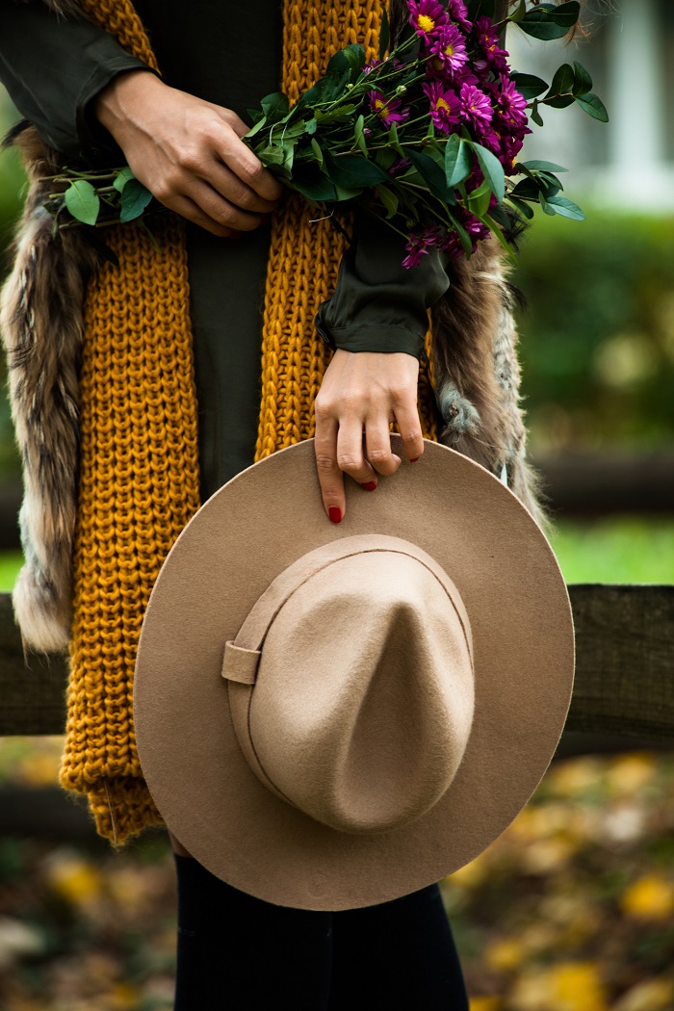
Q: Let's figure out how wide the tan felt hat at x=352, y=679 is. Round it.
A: 37 cm.
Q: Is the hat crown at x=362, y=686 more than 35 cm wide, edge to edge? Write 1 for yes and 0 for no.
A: 0
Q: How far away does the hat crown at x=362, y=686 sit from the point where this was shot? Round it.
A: 119 cm.
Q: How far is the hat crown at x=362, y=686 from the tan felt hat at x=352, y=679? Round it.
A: 1 cm.
